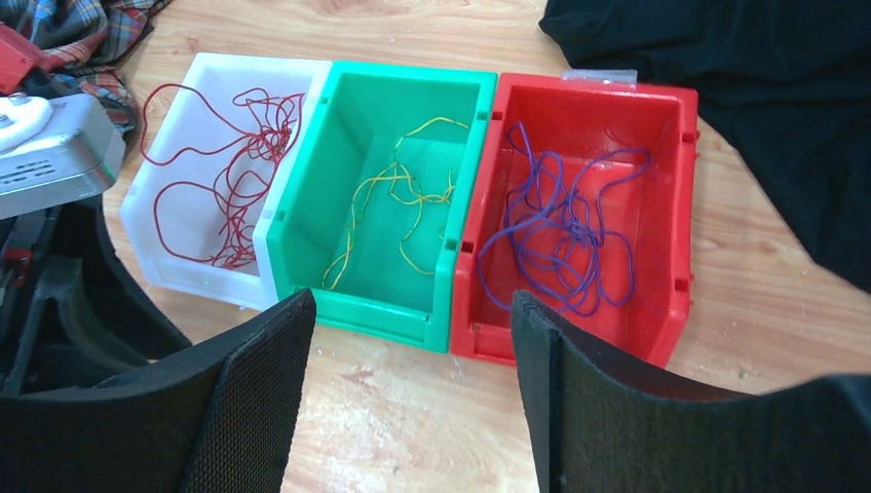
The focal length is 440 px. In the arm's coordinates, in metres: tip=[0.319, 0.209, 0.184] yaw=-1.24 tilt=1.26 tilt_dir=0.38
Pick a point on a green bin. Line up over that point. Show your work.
Green bin: pixel (411, 74)
Where the gripper would land: (461, 360)
Error right in the image ≈ -0.024 m
Error up in the image ≈ 0.184 m
Image right, in the arm's axes = (cos(yaw), sin(yaw)) = (cos(-1.24), sin(-1.24)) = (0.325, -0.946)
Image up, in the arm's axes = (-sin(yaw), cos(yaw)) = (0.946, 0.325)
Move = error right × image right + error up × image up = -0.024 × (0.325, -0.946) + 0.184 × (0.946, 0.325) = (0.166, 0.083) m
Target = tip + move = (0.319, 0.209) + (0.166, 0.083) = (0.485, 0.292) m
Length of the move = √(0.166² + 0.083²) = 0.186 m
Lined up to begin with (within 0.02 m)? 0.186 ≥ 0.02, so no
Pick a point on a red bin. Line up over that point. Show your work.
Red bin: pixel (596, 87)
Where the gripper would land: (461, 360)
Error right in the image ≈ 0.094 m
Error up in the image ≈ 0.154 m
Image right, in the arm's axes = (cos(yaw), sin(yaw)) = (cos(-1.24), sin(-1.24)) = (0.325, -0.946)
Image up, in the arm's axes = (-sin(yaw), cos(yaw)) = (0.946, 0.325)
Move = error right × image right + error up × image up = 0.094 × (0.325, -0.946) + 0.154 × (0.946, 0.325) = (0.176, -0.039) m
Target = tip + move = (0.319, 0.209) + (0.176, -0.039) = (0.495, 0.170) m
Length of the move = √(0.176² + (-0.039)²) = 0.180 m
Lined up to begin with (within 0.02 m)? 0.180 ≥ 0.02, so no
